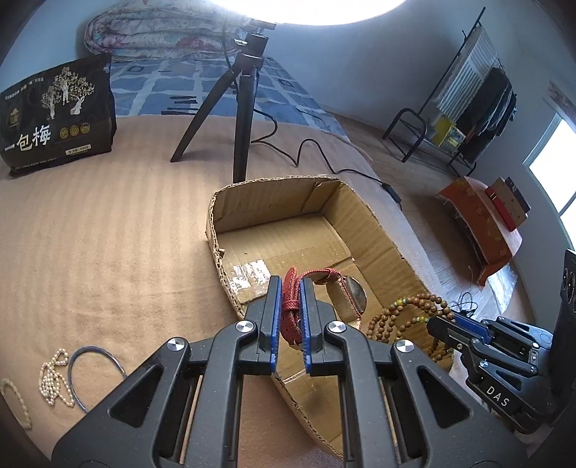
Tell me how far it is between the spot at (470, 179) and the open cardboard box at (364, 212).
(a) 160 centimetres (b) 89 centimetres
(a)
Which one's further back, the wristwatch at (351, 293) or the spot at (311, 47)?
(a) the wristwatch at (351, 293) (b) the spot at (311, 47)
(b)
distance camera the spot at (348, 299)
(a) 21 centimetres (b) 9 centimetres (c) 14 centimetres (d) 5 centimetres
(c)
Q: distance between the wristwatch at (351, 293) and the spot at (353, 130)?
(a) 107 centimetres (b) 254 centimetres (c) 165 centimetres
(c)
Along the viewing direction, how far away is the spot at (361, 91)?
(a) 92 centimetres (b) 246 centimetres (c) 150 centimetres (d) 56 centimetres
(c)
does the open cardboard box at (364, 212) sit closer to the lens than the spot at (353, 130) does
(a) No (b) Yes
(b)
Please compare the spot at (310, 202) and the spot at (196, 103) and say which is nearer to the camera.
(a) the spot at (196, 103) (b) the spot at (310, 202)
(b)
Is the camera more than 200 centimetres away from the spot at (470, 179)?
(a) No (b) Yes
(a)
